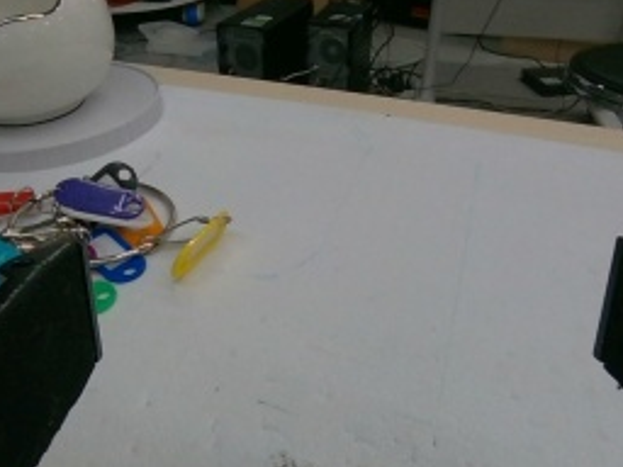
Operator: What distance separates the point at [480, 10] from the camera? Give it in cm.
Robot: Around 173.7 cm
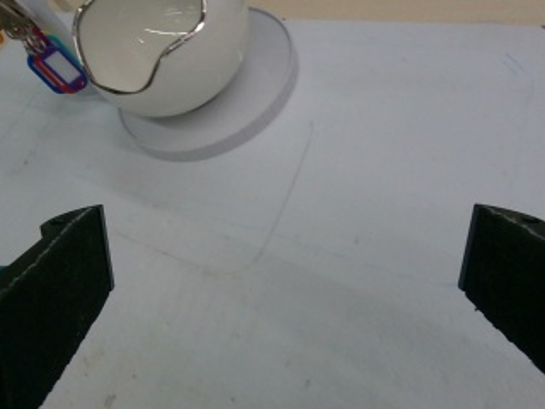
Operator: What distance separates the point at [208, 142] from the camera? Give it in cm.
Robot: Around 28.5 cm
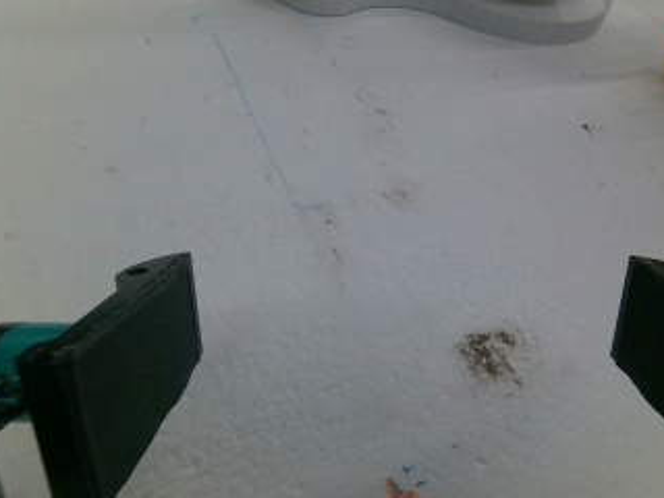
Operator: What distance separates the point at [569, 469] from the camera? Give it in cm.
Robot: Around 13.0 cm
